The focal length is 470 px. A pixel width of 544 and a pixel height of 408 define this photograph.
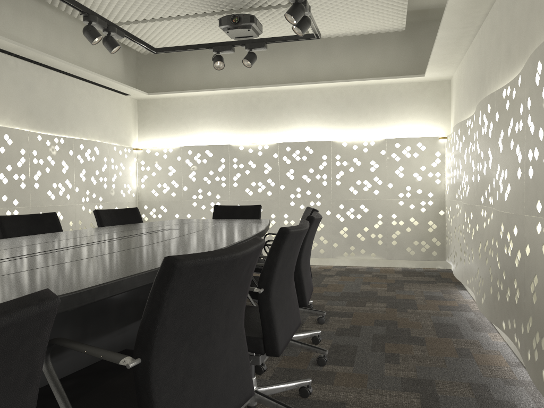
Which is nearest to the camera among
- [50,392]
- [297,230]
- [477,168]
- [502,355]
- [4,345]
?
[4,345]

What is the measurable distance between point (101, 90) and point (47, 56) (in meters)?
1.21

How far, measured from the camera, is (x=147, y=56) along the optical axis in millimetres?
5852

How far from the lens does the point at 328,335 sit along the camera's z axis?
2.83 m

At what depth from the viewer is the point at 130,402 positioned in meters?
1.11

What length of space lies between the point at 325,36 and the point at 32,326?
4.91 m

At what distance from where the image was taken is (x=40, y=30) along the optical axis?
4270 millimetres

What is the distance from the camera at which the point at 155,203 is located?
5.72 meters

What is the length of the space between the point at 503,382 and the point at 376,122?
11.6ft

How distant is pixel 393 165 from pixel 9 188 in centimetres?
366

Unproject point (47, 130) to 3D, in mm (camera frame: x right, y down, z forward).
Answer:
(-2075, -680, 4354)

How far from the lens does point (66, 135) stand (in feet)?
15.1

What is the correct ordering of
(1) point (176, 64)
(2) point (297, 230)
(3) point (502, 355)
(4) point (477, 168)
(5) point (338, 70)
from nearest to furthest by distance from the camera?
1. (2) point (297, 230)
2. (3) point (502, 355)
3. (4) point (477, 168)
4. (5) point (338, 70)
5. (1) point (176, 64)

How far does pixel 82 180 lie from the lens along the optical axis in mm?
4752

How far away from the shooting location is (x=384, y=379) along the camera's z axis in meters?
2.18

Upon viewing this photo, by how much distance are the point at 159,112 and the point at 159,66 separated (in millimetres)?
574

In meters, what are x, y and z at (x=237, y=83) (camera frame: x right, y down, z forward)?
(-0.41, -1.43, 5.59)

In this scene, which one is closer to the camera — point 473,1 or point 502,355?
point 502,355

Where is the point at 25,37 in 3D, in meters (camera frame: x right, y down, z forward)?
(-2.14, -1.45, 4.09)

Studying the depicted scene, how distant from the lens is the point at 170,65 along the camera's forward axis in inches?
228

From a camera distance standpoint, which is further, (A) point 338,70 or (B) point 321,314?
(A) point 338,70

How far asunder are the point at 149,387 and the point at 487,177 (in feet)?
8.29
